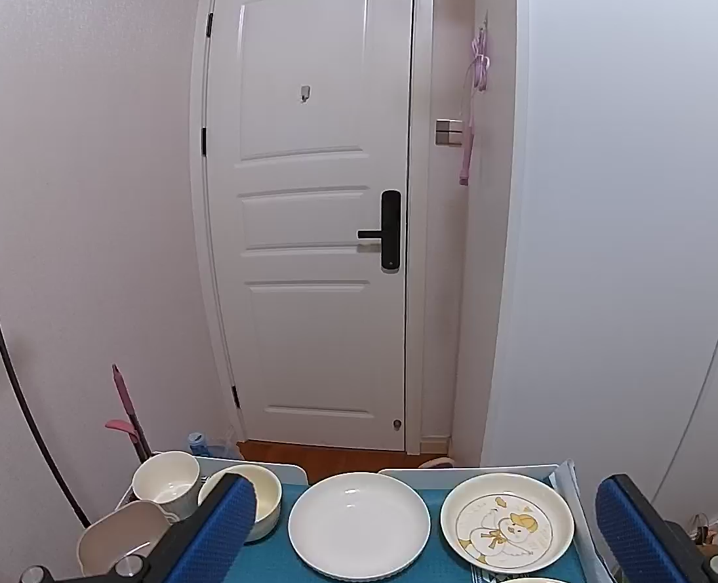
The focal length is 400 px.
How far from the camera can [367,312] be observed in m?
1.484

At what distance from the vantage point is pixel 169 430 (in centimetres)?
126.8

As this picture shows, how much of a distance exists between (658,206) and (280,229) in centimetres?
119.3

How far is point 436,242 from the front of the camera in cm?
135.3

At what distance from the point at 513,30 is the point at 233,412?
68.59 inches

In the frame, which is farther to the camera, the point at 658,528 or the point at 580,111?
the point at 580,111

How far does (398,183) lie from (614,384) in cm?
92.9

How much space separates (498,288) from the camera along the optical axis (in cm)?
65.9

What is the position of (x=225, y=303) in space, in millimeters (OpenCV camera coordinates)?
(-544, 33, 1574)

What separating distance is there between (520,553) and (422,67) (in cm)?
132.0

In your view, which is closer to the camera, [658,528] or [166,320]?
[658,528]

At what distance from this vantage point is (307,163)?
134.3cm

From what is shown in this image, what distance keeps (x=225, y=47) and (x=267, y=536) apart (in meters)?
1.504

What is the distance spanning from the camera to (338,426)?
1683 mm

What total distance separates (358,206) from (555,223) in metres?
0.863

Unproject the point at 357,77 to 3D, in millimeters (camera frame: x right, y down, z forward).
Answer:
(-30, -721, 1218)

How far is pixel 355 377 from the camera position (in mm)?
1585

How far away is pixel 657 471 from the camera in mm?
672

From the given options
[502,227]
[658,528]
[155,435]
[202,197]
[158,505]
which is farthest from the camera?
[202,197]

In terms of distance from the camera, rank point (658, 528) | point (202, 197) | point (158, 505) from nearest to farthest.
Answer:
point (658, 528)
point (158, 505)
point (202, 197)

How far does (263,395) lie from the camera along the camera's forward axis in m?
1.694

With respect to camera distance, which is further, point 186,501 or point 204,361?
point 204,361

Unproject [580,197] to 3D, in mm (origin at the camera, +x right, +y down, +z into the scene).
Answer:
(338, -162, 554)
